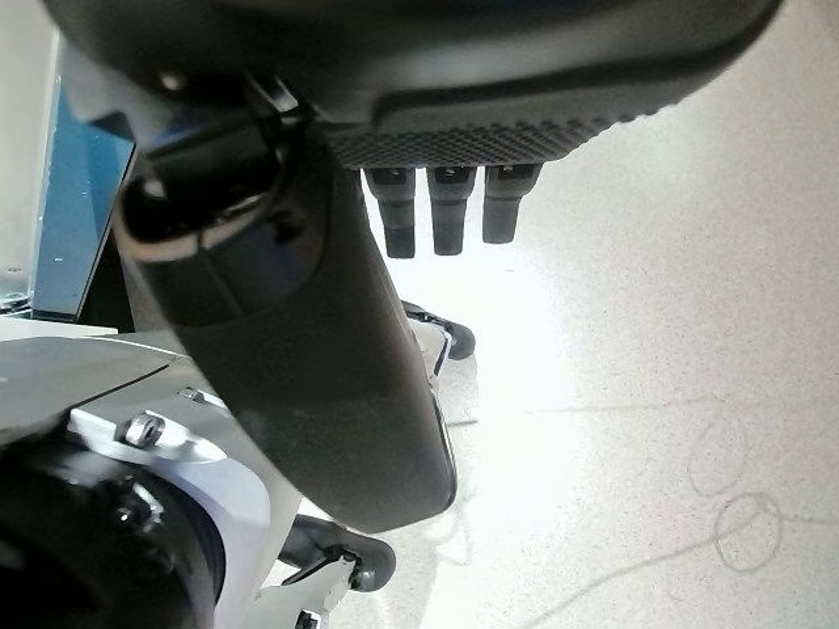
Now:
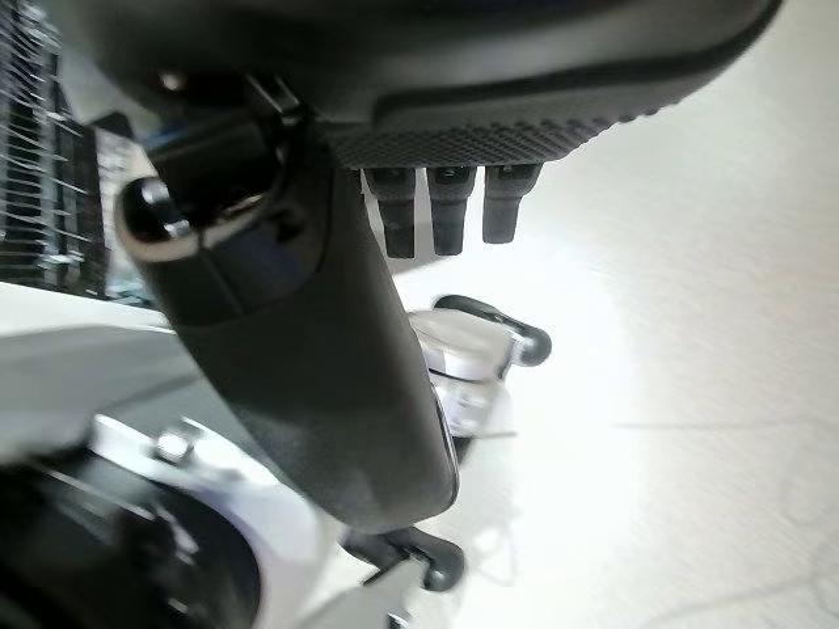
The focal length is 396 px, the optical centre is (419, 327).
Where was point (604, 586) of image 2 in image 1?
[525, 570]
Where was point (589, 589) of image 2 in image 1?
[511, 573]
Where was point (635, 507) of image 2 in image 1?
[551, 495]
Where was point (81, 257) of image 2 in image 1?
out of view
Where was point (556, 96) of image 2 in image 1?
on the gripper
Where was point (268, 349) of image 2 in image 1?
on the gripper
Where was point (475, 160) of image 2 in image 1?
on the gripper
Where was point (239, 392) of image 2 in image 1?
on the gripper
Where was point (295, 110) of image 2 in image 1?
on the gripper
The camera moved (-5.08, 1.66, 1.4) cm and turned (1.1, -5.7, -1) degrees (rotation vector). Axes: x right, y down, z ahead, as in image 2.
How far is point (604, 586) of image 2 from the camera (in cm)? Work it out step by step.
Same point in image 1: (525, 570)
Lens distortion: small
Corrected for the turn = (525, 570) rotated by (-1.1, 5.7, 1) degrees = (566, 591)
Disparity in x = 566 - 604 = -38 px
Pixels from centre = 566 - 419 = 147 px
Depth = (focal length * move right - pixels from centre * move ahead) / disparity = (396 * (-5.08) - 147 * 1.4) / (-38) = (-2011.68 - 205.8) / (-38) = -2217.48 / (-38) = 58.4 cm
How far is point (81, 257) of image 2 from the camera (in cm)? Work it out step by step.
Same point in image 1: out of view, so can't triangulate
Depth by eye ≈ 49.7 cm
